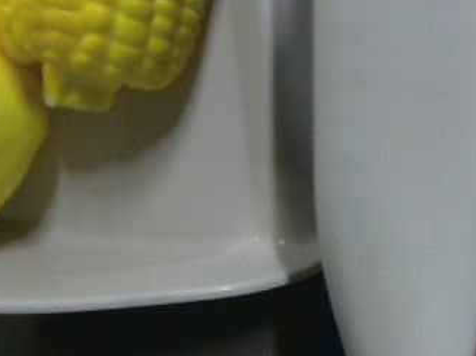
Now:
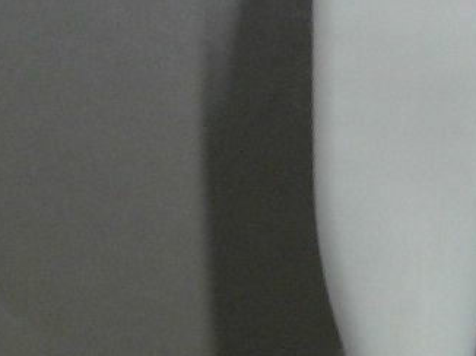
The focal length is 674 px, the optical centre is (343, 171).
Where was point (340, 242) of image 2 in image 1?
moved
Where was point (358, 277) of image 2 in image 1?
moved
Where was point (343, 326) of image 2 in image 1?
moved
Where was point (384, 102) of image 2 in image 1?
moved
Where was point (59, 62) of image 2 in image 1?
out of view
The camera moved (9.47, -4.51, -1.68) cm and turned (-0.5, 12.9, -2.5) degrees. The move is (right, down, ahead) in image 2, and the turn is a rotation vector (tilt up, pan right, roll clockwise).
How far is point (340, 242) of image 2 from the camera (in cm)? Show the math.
Same point in image 1: it moved, so can't triangulate
Depth ≈ 11.2 cm
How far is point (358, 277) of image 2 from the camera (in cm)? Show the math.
Same point in image 1: it moved, so can't triangulate
Depth ≈ 11.1 cm
